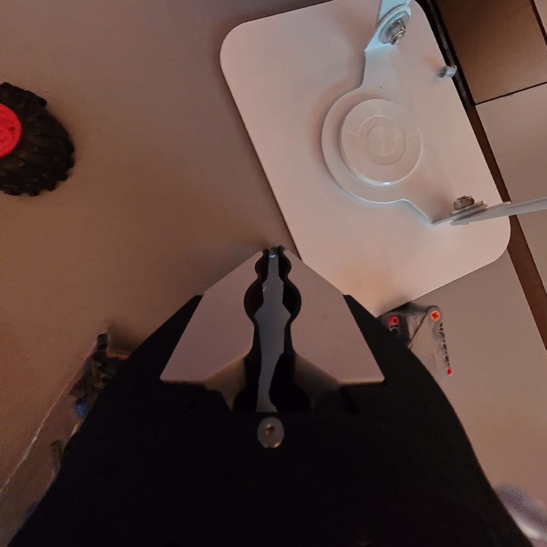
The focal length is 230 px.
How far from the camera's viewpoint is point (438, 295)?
0.576 feet

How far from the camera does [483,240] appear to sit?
0.586 ft

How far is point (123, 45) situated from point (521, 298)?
348 millimetres

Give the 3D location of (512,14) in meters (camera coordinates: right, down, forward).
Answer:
(0.205, -0.222, 0.197)

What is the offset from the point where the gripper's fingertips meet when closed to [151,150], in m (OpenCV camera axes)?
(-0.082, -0.067, 0.001)

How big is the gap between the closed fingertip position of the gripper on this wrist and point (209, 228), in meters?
0.046

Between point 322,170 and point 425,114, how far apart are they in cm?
9.5

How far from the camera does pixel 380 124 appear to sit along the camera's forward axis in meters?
0.163

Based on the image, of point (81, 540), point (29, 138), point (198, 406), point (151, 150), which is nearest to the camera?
point (81, 540)

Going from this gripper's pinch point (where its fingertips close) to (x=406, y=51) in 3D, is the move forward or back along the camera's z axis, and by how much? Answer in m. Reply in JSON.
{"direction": "forward", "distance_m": 0.023}

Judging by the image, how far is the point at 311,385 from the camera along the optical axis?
7.0 centimetres

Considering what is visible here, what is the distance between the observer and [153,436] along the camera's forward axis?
0.048 metres

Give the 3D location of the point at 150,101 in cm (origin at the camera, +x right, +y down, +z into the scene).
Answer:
(-8.3, -11.6, 15.4)

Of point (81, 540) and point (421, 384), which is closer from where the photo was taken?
point (81, 540)

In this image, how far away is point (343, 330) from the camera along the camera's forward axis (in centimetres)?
7.9

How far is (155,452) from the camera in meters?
0.046

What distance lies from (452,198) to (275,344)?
0.171 m

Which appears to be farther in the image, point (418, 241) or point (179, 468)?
point (418, 241)

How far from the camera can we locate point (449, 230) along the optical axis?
0.175 metres

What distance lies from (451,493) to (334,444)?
0.021 meters

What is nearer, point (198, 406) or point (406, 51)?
point (198, 406)

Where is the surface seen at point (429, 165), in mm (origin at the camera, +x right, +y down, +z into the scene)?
(118, -82, 173)

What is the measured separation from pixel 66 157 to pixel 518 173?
1.087 ft

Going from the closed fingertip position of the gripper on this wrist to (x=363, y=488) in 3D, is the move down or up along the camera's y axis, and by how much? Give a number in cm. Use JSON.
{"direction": "down", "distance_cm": 5.4}

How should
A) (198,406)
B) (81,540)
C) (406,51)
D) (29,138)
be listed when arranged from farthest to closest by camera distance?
1. (406,51)
2. (29,138)
3. (198,406)
4. (81,540)

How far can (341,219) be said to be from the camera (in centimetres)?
16.5

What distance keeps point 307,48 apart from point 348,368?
0.216 meters
